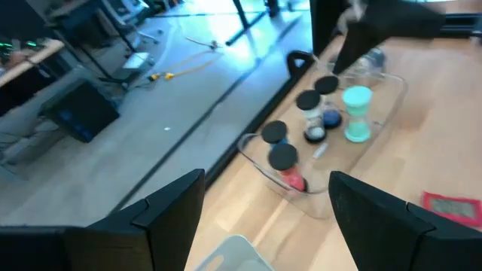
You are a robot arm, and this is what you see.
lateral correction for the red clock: 27.9 cm to the right
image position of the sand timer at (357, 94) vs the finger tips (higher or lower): higher
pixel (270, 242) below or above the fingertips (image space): below
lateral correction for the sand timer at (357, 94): 17.6 cm to the right
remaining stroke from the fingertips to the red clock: 17.6 cm
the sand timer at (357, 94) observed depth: 39.9 cm
